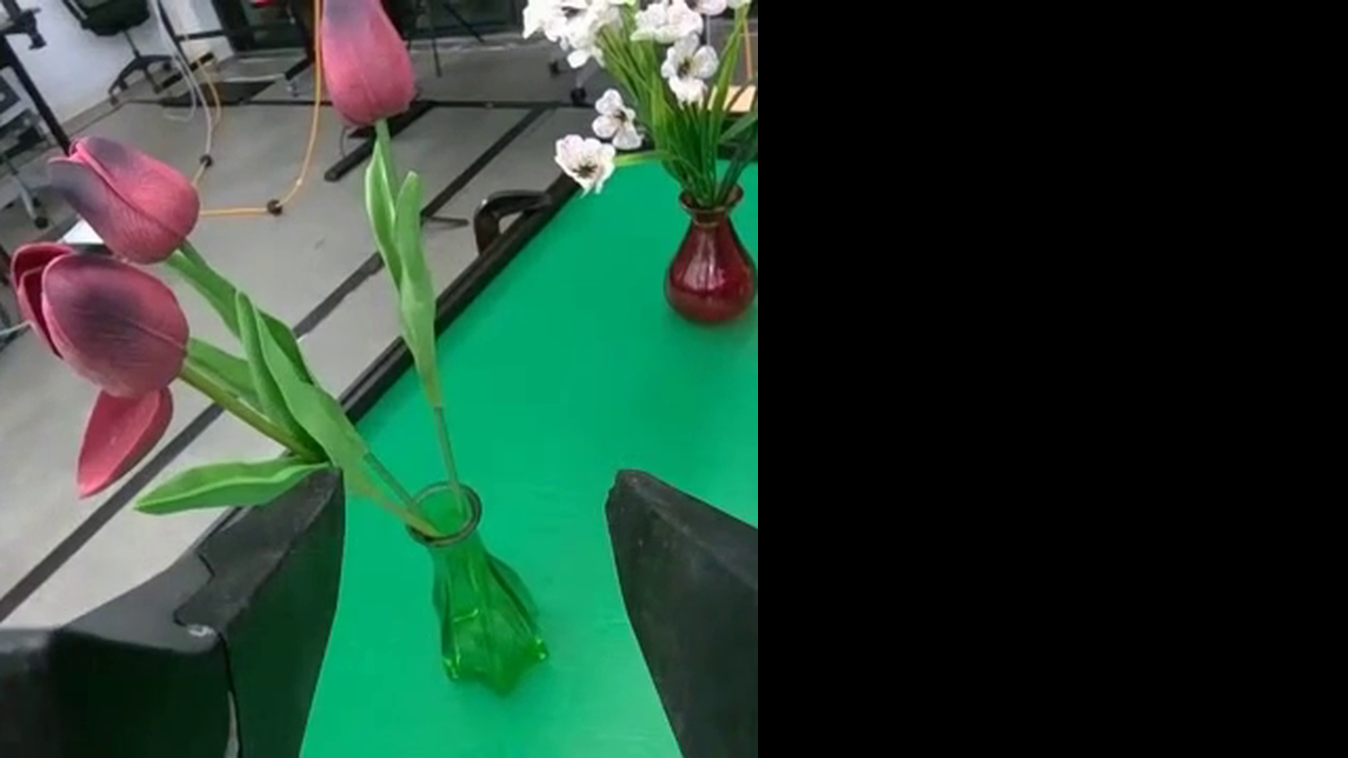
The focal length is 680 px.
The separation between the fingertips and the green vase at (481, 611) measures 255 mm.
